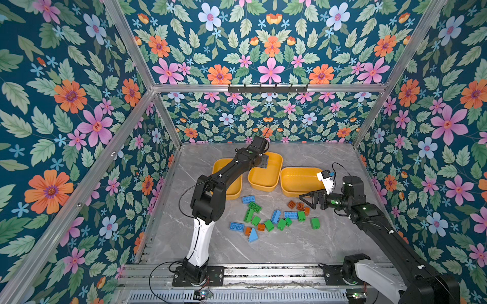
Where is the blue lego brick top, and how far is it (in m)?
(247, 199), 0.956 m
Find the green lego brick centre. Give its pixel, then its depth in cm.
(301, 214), 89.6 cm
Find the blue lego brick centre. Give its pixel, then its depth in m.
(275, 216), 0.881 m
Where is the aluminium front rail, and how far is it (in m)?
(276, 283), 0.738 m
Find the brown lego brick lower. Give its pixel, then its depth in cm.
(261, 227), 87.5 cm
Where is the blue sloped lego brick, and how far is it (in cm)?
(253, 237), 83.0 cm
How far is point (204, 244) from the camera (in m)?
0.62
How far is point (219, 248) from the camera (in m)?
0.83
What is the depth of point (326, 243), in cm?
83.8
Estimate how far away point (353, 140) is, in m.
1.24
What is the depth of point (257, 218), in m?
0.90
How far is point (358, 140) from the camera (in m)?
1.21
